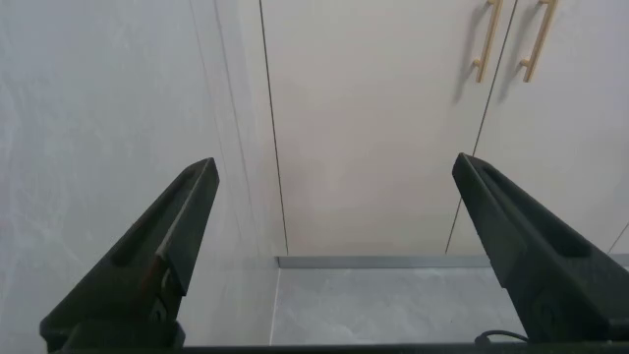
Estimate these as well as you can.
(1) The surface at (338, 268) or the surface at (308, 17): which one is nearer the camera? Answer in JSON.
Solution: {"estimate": "surface at (308, 17)"}
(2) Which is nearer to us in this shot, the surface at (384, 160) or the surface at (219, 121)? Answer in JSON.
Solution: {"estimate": "surface at (219, 121)"}
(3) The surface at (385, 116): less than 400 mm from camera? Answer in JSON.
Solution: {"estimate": false}
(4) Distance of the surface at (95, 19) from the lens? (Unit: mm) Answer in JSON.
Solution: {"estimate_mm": 215}
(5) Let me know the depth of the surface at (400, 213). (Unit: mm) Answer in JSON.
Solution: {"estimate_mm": 756}
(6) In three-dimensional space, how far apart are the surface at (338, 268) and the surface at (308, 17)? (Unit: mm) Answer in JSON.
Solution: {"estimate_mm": 644}
